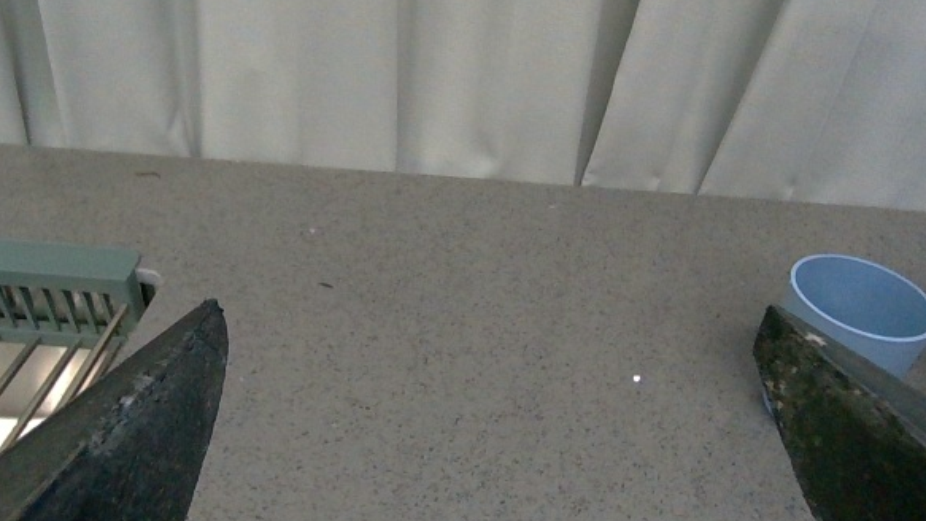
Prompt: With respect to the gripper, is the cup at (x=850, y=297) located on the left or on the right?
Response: right

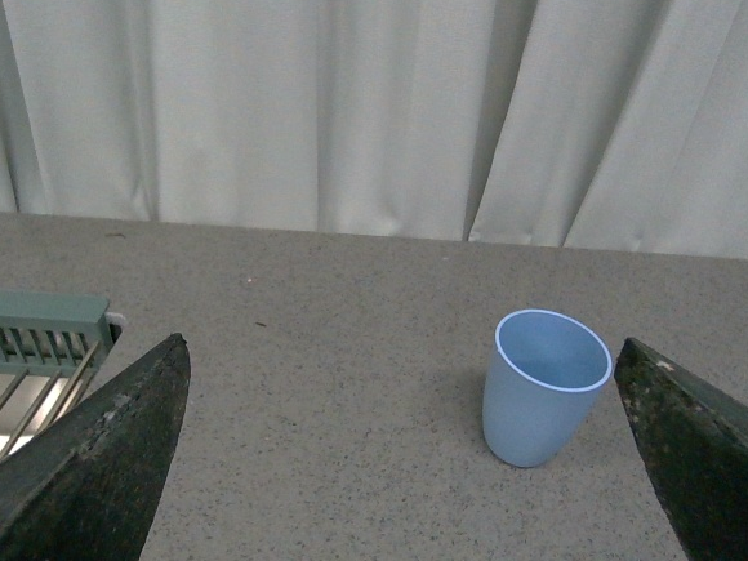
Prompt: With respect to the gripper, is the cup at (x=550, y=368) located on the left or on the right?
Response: right

